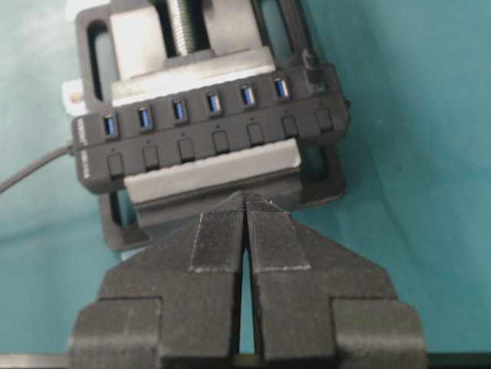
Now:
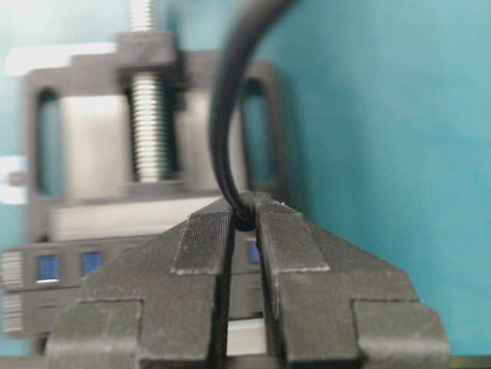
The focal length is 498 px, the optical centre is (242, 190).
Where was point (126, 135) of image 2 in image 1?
[162, 35]
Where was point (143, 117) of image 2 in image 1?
[173, 10]
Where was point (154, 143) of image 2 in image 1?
[184, 29]
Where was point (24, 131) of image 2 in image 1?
[80, 56]
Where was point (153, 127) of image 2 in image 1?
[180, 15]
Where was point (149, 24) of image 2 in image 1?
out of view
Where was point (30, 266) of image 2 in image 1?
[92, 127]
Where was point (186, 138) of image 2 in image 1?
[212, 28]
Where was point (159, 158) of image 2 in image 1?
[190, 40]
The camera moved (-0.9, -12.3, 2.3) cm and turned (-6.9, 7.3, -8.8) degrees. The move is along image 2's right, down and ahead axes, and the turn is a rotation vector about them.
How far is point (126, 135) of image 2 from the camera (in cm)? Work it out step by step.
Same point in image 1: (162, 35)
Lens distortion: small
With the camera's turn undone = (162, 35) rotated by (6.9, -7.3, 8.8) degrees = (121, -55)
Parallax in y = -55 − 135 = -190 px
Pixels from centre = -55 − 190 = -245 px
Depth = (focal length × move down − pixels from centre × move ahead) / parallax = (498 × (-12.3) − (-245) × 2.3) / (-190) = (-6125.4 − (-563.5)) / (-190) = -5561.9 / (-190) = 29.3 cm
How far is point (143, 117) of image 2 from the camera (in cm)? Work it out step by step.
Same point in image 1: (173, 10)
Lens distortion: small
With the camera's turn undone = (173, 10) rotated by (6.9, -7.3, 8.8) degrees = (137, -81)
Parallax in y = -81 − 117 = -198 px
Pixels from centre = -81 − 190 = -271 px
Depth = (focal length × move down − pixels from centre × move ahead) / parallax = (498 × (-12.3) − (-271) × 2.3) / (-198) = (-6125.4 − (-623.3)) / (-198) = -5502.1 / (-198) = 27.8 cm
